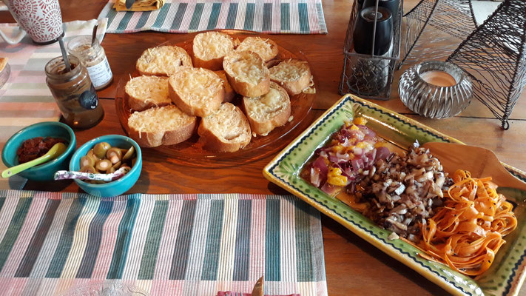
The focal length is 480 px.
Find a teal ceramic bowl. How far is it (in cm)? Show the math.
Pixel: (114, 184)
Endpoints: (75, 180), (142, 157)
Apparent span = sqrt((142 - 75)^2 + (180 - 157)^2) = 71 px
Actual span: about 9.3 cm
Distance from the camera = focal length * actual span / apparent span = 480 * 9.3 / 71 = 62.9 cm
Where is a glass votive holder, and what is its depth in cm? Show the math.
Pixel: (436, 89)
Endpoints: (398, 86), (472, 92)
Apparent span = sqrt((472 - 398)^2 + (92 - 86)^2) = 74 px
Actual span: about 11.0 cm
Distance from the camera = focal length * actual span / apparent span = 480 * 11.0 / 74 = 71.4 cm
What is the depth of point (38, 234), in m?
0.61
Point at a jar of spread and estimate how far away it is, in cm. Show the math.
Pixel: (74, 92)
Endpoints: (55, 58), (92, 126)
Apparent span = sqrt((92 - 55)^2 + (126 - 58)^2) = 77 px
Actual span: about 11.1 cm
Distance from the camera = focal length * actual span / apparent span = 480 * 11.1 / 77 = 69.2 cm
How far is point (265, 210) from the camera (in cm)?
63.0
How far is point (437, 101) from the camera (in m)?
0.70
